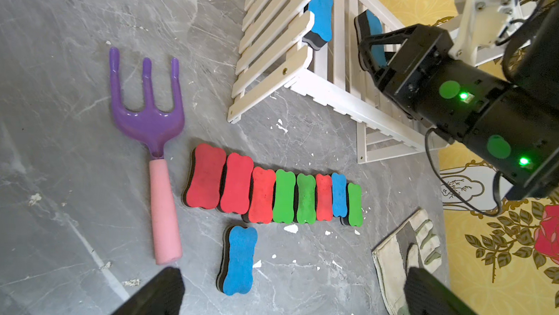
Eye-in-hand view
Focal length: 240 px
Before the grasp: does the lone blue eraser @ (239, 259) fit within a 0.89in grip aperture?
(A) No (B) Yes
(A) No

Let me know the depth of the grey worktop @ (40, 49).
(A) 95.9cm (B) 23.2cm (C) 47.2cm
(B) 23.2cm

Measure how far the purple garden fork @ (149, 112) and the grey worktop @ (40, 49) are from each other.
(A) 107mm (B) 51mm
(A) 107mm

